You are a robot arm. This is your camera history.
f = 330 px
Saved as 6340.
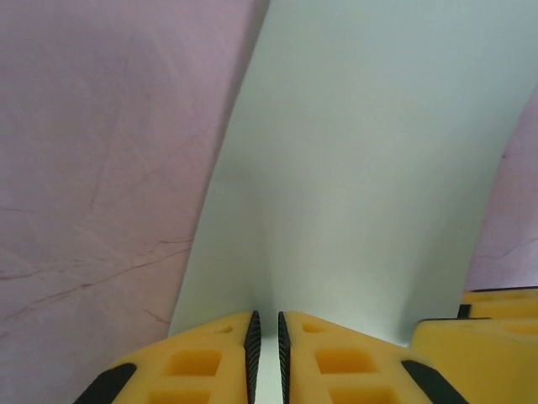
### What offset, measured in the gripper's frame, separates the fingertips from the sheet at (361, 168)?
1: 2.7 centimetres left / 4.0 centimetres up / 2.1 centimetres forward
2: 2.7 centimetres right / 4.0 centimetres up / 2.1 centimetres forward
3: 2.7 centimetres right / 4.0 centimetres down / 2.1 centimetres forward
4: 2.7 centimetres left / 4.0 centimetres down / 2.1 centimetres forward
2: 2.7 centimetres right / 4.0 centimetres up / 2.1 centimetres forward

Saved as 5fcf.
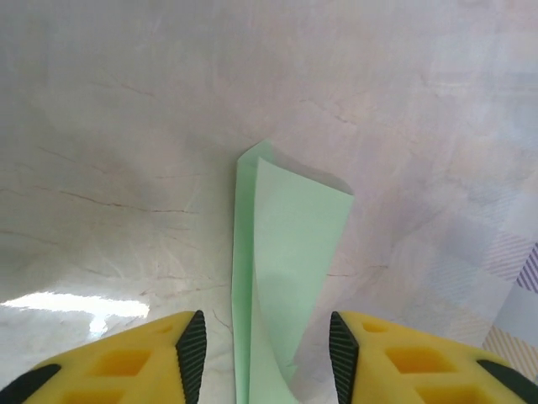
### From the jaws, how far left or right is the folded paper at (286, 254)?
1.0 centimetres right.

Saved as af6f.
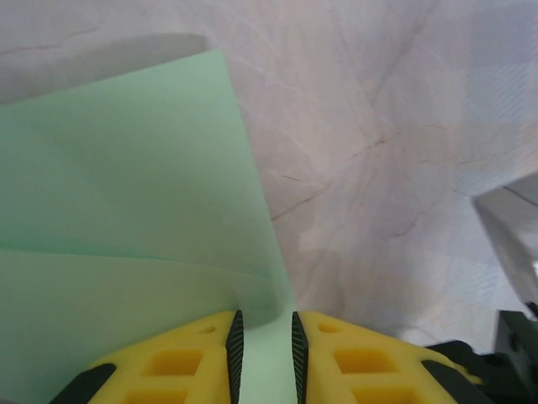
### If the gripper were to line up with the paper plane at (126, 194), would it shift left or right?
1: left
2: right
1: left

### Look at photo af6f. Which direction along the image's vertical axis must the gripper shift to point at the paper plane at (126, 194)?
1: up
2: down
1: up

